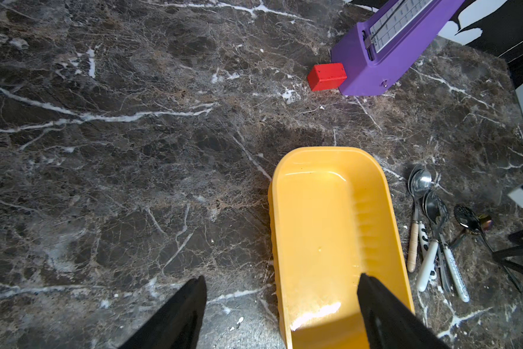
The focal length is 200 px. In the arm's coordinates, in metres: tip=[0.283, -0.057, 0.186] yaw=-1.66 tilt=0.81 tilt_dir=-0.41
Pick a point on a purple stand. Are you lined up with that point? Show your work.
Purple stand: at (371, 75)
Going straight down, the gripper lands at: (237, 255)
Gap right in the picture ≈ 0.202 m
Gap up in the picture ≈ 0.261 m
Picture right, in the arm's axes = (cos(yaw), sin(yaw)) = (cos(-1.66), sin(-1.66)) = (-0.089, -0.996)
Picture up, in the arm's axes = (-sin(yaw), cos(yaw)) = (0.996, -0.089)
Move = gap right × picture right + gap up × picture up = 0.202 × (-0.089, -0.996) + 0.261 × (0.996, -0.089) = (0.242, -0.224) m
Target = tip + move = (0.283, -0.057) + (0.242, -0.224) = (0.525, -0.281) m
Distance to move = √(0.242² + (-0.224)²) = 0.330 m
Lined up (within 0.02 m)? 0.330 ≥ 0.02, so no
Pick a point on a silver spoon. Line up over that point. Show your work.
Silver spoon: at (421, 176)
Going straight down, the gripper lands at: (237, 255)
Gap right in the picture ≈ 0.321 m
Gap up in the picture ≈ 0.116 m
Picture right, in the arm's axes = (cos(yaw), sin(yaw)) = (cos(-1.66), sin(-1.66)) = (-0.089, -0.996)
Picture up, in the arm's axes = (-sin(yaw), cos(yaw)) = (0.996, -0.089)
Move = gap right × picture right + gap up × picture up = 0.321 × (-0.089, -0.996) + 0.116 × (0.996, -0.089) = (0.087, -0.330) m
Target = tip + move = (0.283, -0.057) + (0.087, -0.330) = (0.370, -0.387) m
Distance to move = √(0.087² + (-0.330)²) = 0.341 m
Already lined up (within 0.02 m)? 0.341 ≥ 0.02, so no
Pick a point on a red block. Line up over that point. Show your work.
Red block: at (326, 77)
Going straight down, the gripper lands at: (237, 255)
Gap right in the picture ≈ 0.127 m
Gap up in the picture ≈ 0.255 m
Picture right, in the arm's axes = (cos(yaw), sin(yaw)) = (cos(-1.66), sin(-1.66)) = (-0.089, -0.996)
Picture up, in the arm's axes = (-sin(yaw), cos(yaw)) = (0.996, -0.089)
Move = gap right × picture right + gap up × picture up = 0.127 × (-0.089, -0.996) + 0.255 × (0.996, -0.089) = (0.243, -0.149) m
Target = tip + move = (0.283, -0.057) + (0.243, -0.149) = (0.526, -0.206) m
Distance to move = √(0.243² + (-0.149)²) = 0.285 m
Already lined up (within 0.02 m)? 0.285 ≥ 0.02, so no
